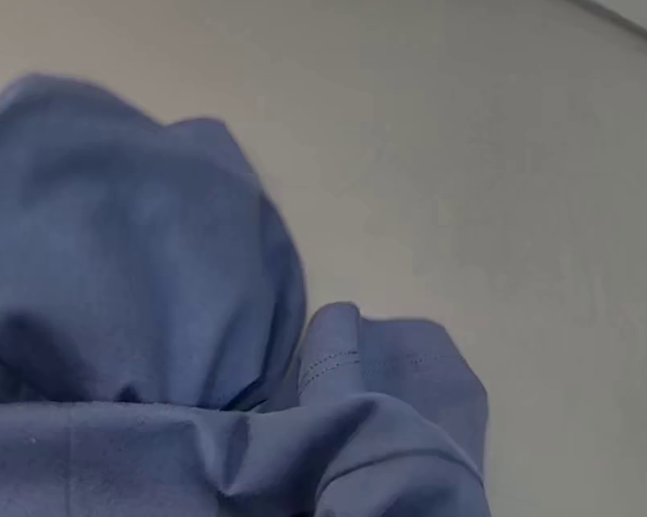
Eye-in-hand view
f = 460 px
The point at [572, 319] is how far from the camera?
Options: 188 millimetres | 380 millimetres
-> 188 millimetres
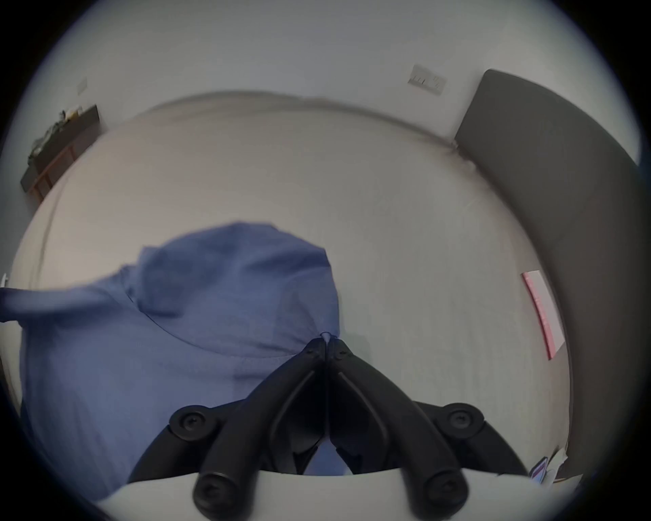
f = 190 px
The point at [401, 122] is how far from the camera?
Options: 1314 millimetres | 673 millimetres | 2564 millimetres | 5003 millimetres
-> 673 millimetres
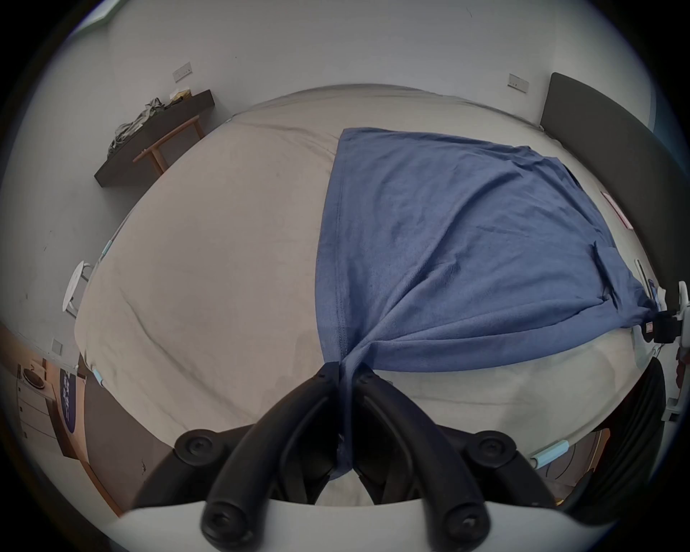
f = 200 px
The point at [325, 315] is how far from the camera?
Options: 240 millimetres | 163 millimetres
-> 163 millimetres
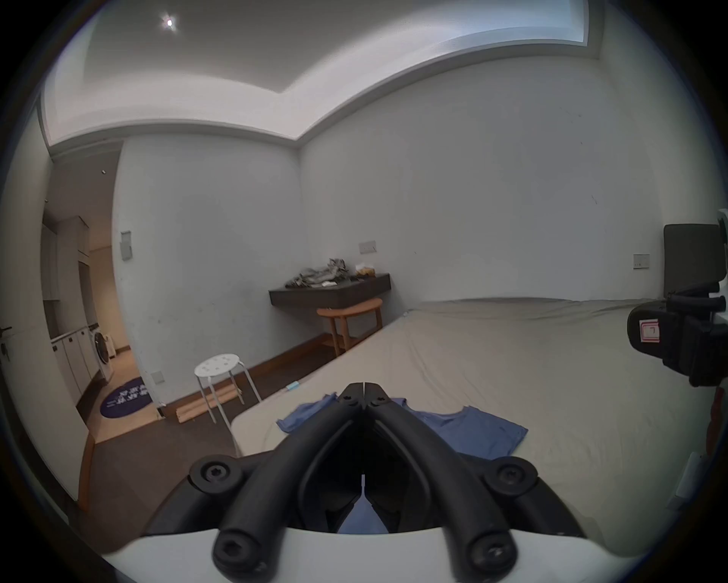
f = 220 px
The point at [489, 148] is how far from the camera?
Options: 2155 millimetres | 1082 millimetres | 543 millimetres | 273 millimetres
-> 1082 millimetres
